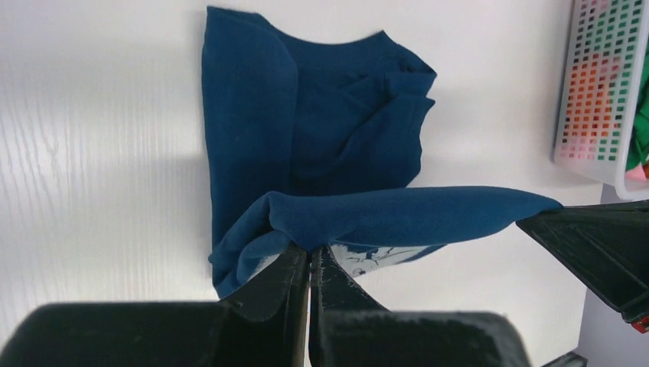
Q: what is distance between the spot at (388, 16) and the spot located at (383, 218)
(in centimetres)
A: About 26.4 centimetres apart.
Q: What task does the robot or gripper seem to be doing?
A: Folding a piece of clothing
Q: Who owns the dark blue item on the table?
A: The photo doesn't show who owns it, so I can't tell.
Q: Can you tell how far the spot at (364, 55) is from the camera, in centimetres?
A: Depth: 32.5 centimetres.
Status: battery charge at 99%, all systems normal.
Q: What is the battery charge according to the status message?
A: 99%
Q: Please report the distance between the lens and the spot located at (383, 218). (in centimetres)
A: Estimated at 15.2 centimetres.
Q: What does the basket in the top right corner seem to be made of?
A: It seems to be made of plastic.
